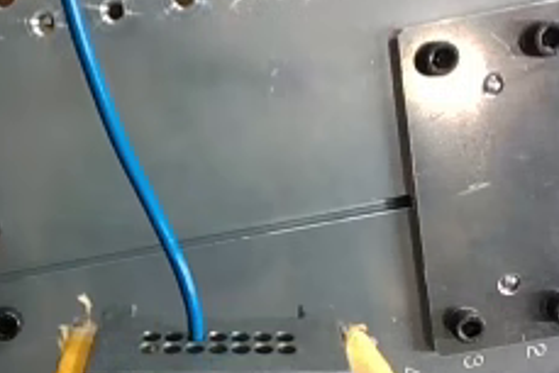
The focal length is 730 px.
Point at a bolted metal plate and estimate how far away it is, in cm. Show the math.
Position in the image: (491, 113)
Opposite edges: (481, 14), (521, 338)
Apparent size = √((521 - 481)² + (338 - 14)²) = 326 px
Real size ≈ 9.9 cm
Depth = focal length × real size / apparent size = 730 × 9.9 / 326 = 22.2 cm
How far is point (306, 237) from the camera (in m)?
0.23
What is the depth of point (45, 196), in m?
0.22
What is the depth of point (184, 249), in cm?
22.6
